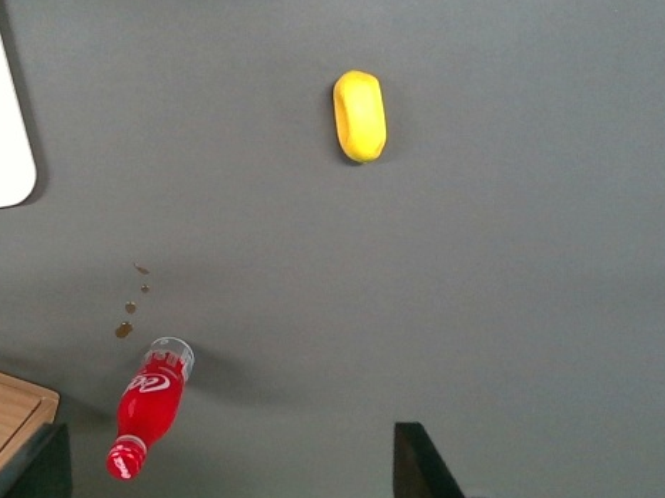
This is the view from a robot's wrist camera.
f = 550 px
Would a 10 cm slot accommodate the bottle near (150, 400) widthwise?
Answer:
yes
